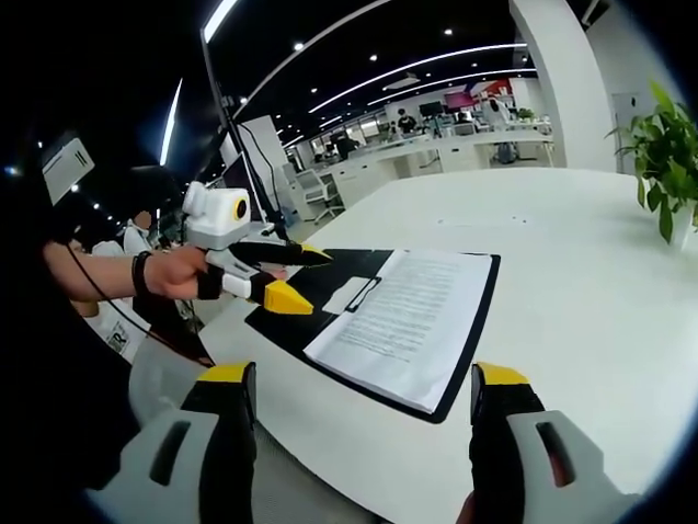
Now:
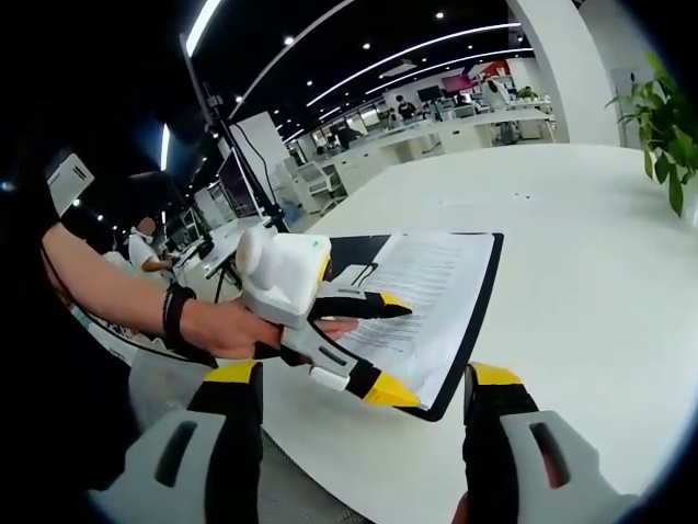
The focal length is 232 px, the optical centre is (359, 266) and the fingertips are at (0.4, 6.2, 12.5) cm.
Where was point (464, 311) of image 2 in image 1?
[463, 324]
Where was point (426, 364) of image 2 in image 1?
[429, 373]
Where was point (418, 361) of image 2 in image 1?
[421, 370]
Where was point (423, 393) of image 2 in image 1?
[427, 398]
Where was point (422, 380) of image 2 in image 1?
[426, 387]
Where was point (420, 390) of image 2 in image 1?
[424, 396]
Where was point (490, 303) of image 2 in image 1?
[487, 318]
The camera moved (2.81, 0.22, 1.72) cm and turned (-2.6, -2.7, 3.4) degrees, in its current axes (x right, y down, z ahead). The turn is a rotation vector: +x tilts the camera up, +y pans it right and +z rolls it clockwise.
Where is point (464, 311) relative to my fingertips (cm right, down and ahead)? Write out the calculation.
In image 1: (463, 324)
Lens distortion: too large to triangulate
Depth by eye ~ 25.7 cm
Right of the camera ~ 12.7 cm
Down from the camera ~ 5.4 cm
From the fingertips = (right, down, depth) - fingertips = (12.7, 5.4, 25.7) - (0.4, 6.2, 12.5) = (12.3, -0.8, 13.2) cm
Would closing now pinch that exact spot? no
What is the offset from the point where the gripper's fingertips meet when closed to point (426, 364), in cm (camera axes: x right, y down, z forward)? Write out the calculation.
In image 1: (429, 373)
Lens distortion: too large to triangulate
Depth by eye ~ 22.0 cm
Right of the camera ~ 7.1 cm
Down from the camera ~ 10.2 cm
From the fingertips = (right, down, depth) - fingertips = (7.1, 10.2, 22.0) - (0.4, 6.2, 12.5) = (6.7, 4.0, 9.5) cm
Would closing now pinch that exact spot? no
